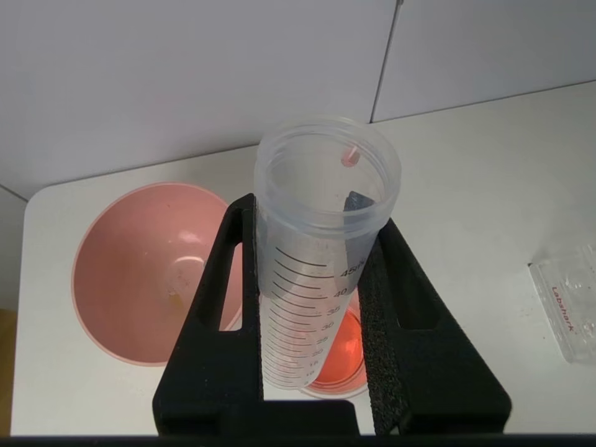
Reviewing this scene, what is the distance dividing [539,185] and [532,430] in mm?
223

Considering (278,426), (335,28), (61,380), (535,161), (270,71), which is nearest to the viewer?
(278,426)

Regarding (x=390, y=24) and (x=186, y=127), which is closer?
(x=390, y=24)

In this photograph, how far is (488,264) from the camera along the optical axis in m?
0.386

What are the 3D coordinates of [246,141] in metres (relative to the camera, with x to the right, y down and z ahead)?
(-0.056, -0.087, 0.426)

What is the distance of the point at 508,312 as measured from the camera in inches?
14.61

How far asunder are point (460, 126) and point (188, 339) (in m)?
0.427

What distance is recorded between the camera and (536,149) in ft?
1.388

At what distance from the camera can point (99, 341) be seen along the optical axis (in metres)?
0.296

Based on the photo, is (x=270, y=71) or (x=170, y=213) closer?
(x=270, y=71)

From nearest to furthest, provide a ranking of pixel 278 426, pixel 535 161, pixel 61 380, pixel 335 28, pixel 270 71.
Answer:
pixel 278 426 → pixel 335 28 → pixel 270 71 → pixel 61 380 → pixel 535 161

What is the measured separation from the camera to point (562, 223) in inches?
15.63

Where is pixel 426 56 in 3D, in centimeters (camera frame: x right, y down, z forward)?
(11.1, -14.6, 35.5)

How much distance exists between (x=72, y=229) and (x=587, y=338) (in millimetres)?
485

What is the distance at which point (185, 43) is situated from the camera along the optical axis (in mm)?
284

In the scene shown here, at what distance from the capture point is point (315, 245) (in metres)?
0.098

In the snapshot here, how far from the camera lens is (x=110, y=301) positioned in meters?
0.343

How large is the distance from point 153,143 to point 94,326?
0.185 m

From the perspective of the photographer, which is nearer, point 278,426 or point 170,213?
point 278,426

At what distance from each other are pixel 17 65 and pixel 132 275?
195mm

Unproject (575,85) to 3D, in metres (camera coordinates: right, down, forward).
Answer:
(0.295, -0.148, 0.445)

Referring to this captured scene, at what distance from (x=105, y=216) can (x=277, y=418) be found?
31.8 cm

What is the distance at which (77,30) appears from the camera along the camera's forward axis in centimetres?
25.3
